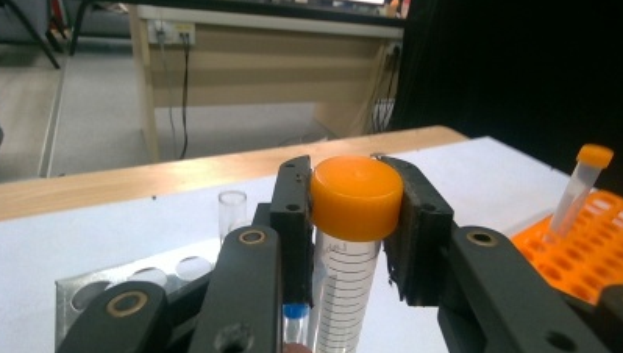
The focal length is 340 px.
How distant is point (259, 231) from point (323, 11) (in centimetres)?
141.8

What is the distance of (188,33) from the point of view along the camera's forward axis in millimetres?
1374

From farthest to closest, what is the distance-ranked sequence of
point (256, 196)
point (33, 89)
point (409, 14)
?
point (33, 89) → point (409, 14) → point (256, 196)

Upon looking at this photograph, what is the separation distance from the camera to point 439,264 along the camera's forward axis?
8.1cm

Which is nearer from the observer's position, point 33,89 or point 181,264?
point 181,264

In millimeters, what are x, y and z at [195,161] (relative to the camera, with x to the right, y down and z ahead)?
(-159, -20, 467)

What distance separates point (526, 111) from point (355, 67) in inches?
35.79

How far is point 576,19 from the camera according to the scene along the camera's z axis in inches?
38.76

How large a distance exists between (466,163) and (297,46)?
1273mm

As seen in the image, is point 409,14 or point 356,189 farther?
point 409,14

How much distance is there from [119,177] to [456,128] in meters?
1.357

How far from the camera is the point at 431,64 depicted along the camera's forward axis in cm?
141.5

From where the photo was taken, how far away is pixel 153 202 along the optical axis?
0.346 meters

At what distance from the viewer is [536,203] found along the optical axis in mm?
451

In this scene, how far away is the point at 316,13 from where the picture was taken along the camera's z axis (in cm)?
132.1

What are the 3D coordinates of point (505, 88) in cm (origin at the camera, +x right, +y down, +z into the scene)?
(69.9, -31.8, 122.2)

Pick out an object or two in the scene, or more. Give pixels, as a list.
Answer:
- blue-capped tube [294, 317]
- clear graduated tube [347, 252]
- open clear tube [233, 210]

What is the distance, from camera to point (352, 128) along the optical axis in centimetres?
208.1
